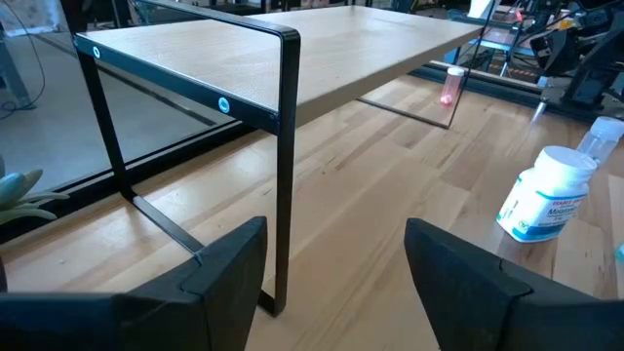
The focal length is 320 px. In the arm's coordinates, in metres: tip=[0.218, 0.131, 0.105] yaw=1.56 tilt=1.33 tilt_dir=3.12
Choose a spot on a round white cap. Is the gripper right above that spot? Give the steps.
Round white cap: pixel (607, 127)
Where the gripper would land: below the picture
Gap right in the picture ≈ 0.189 m
Gap up in the picture ≈ 0.117 m
Picture right, in the arm's axes = (cos(yaw), sin(yaw)) = (cos(1.56), sin(1.56)) = (0.011, 1.000)
Picture up, in the arm's axes = (-sin(yaw), cos(yaw)) = (-1.000, 0.011)
Move = gap right × picture right + gap up × picture up = 0.189 × (0.011, 1.000) + 0.117 × (-1.000, 0.011) = (-0.115, 0.190) m
Goal = tip + move = (0.218, 0.131) + (-0.115, 0.190) = (0.103, 0.321) m
Distance to move = √((-0.115)² + 0.190²) = 0.222 m
Lined up (within 0.02 m)? 0.222 ≥ 0.02, so no
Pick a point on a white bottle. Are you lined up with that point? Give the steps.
White bottle: pixel (551, 189)
Where the gripper would land: below the picture
Gap right in the picture ≈ 0.188 m
Gap up in the picture ≈ 0.129 m
Picture right, in the arm's axes = (cos(yaw), sin(yaw)) = (cos(1.56), sin(1.56)) = (0.011, 1.000)
Picture up, in the arm's axes = (-sin(yaw), cos(yaw)) = (-1.000, 0.011)
Move = gap right × picture right + gap up × picture up = 0.188 × (0.011, 1.000) + 0.129 × (-1.000, 0.011) = (-0.127, 0.189) m
Goal = tip + move = (0.218, 0.131) + (-0.127, 0.189) = (0.091, 0.320) m
Distance to move = √((-0.127)² + 0.189²) = 0.228 m
Lined up (within 0.02 m)? 0.228 ≥ 0.02, so no
